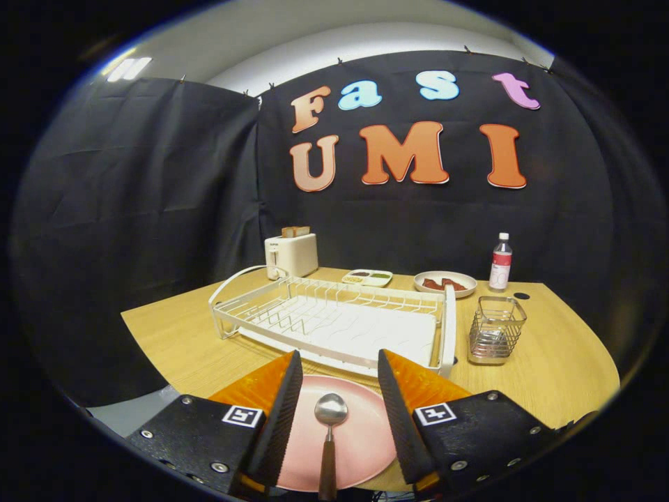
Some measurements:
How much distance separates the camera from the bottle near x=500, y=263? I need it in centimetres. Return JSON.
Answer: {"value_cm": 50.2}
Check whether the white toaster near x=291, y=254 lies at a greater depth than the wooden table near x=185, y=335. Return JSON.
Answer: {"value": true}
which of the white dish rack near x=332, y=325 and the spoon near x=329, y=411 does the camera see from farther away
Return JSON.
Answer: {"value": "white dish rack"}
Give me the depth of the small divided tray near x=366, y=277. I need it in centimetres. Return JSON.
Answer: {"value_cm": 69.8}
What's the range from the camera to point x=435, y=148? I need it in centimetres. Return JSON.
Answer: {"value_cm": 68.6}
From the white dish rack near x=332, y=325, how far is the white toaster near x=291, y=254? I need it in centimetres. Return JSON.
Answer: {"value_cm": 33.8}
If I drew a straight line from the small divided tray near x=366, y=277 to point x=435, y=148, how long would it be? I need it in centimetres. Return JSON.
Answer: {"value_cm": 58.4}
